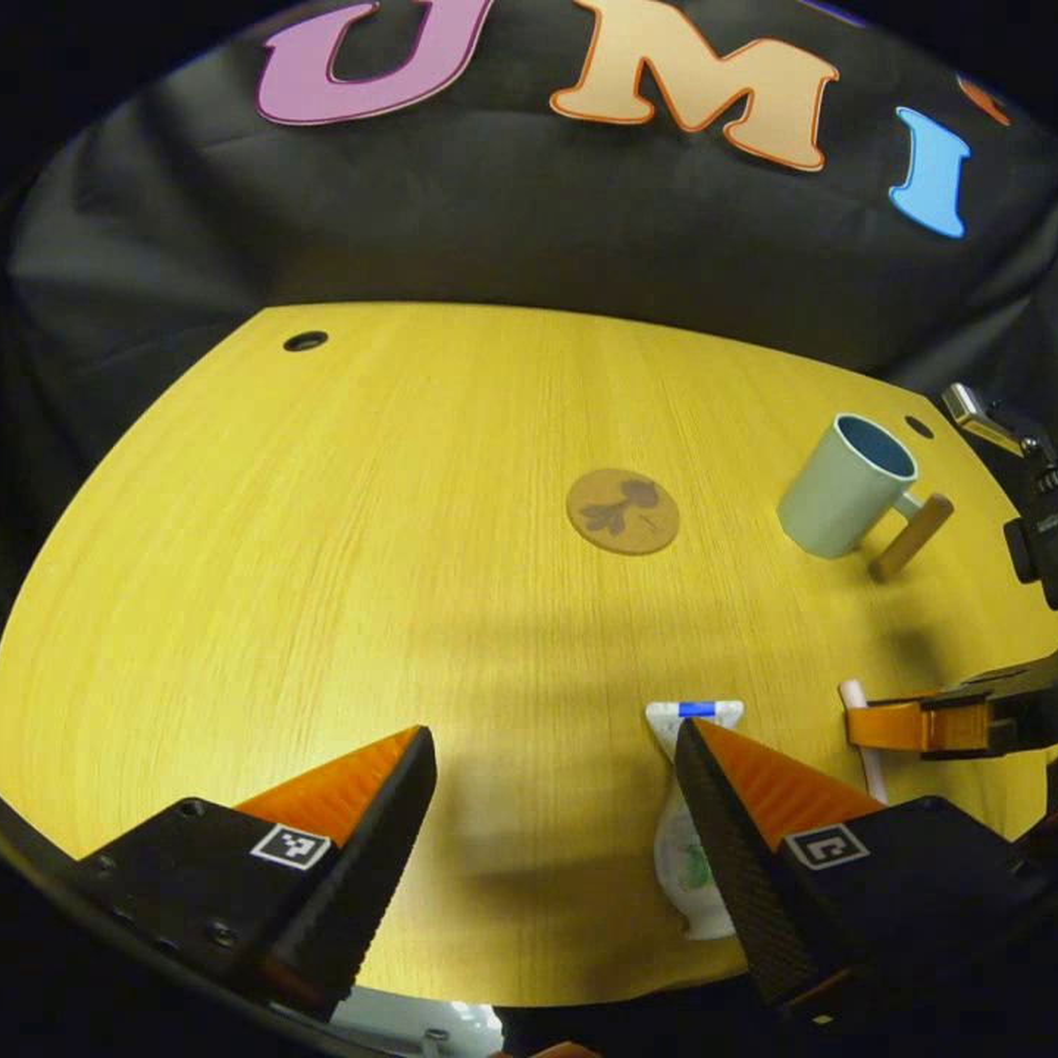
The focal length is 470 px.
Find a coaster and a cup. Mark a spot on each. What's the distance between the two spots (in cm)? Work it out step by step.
Coaster: at (622, 509), depth ~ 31.0 cm
Cup: at (850, 487), depth ~ 26.4 cm
Gap in the image plane ~ 14.8 cm
Depth gap = 31.0 - 26.4 = 4.6 cm
Straight-line distance = sqrt(gap in the image plane**2 + depth gap**2) = sqrt(14.8**2 + 4.6**2) = 15.5 cm
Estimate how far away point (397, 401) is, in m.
0.354
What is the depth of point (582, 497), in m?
0.312
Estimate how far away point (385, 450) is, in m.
0.316
